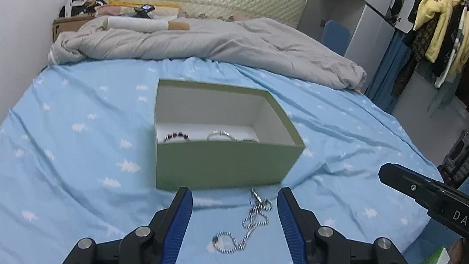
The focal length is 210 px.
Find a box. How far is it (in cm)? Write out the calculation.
Position in the image: (195, 109)
Edges: (155, 135), (298, 133)
Size in pixels = √((298 − 155)² + (135 − 133)²) = 143 px
Physical size ≈ 28.5 cm
Distance from the camera = focal length × physical size ÷ size in pixels = 210 × 28.5 ÷ 143 = 41.9 cm
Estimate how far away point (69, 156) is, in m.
0.302
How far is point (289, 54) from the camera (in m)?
1.131
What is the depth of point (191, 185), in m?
0.331
